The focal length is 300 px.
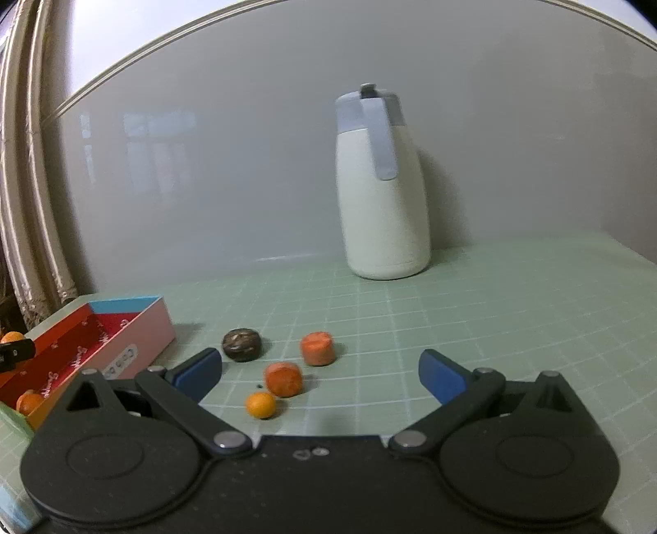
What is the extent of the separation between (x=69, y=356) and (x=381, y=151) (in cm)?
50.0

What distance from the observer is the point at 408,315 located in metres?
0.328

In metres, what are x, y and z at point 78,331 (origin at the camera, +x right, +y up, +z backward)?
(-0.360, -0.076, -0.343)

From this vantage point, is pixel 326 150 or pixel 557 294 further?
pixel 326 150

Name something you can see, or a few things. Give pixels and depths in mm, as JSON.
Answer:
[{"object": "small white label", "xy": [121, 363], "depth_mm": 258}]

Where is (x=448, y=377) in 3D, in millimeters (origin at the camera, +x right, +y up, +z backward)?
(47, -36, -102)

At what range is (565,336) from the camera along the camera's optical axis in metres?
0.220

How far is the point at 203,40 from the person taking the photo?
0.443 metres

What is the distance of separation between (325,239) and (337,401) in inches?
14.57

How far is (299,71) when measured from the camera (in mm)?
451

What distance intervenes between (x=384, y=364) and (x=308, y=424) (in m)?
0.089

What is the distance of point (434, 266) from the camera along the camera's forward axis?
0.445 metres

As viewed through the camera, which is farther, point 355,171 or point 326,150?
point 326,150

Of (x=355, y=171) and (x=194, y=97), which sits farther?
(x=194, y=97)

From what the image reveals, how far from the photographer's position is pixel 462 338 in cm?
26.5

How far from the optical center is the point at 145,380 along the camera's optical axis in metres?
0.078

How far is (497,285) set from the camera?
0.348 m

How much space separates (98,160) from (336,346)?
720 millimetres
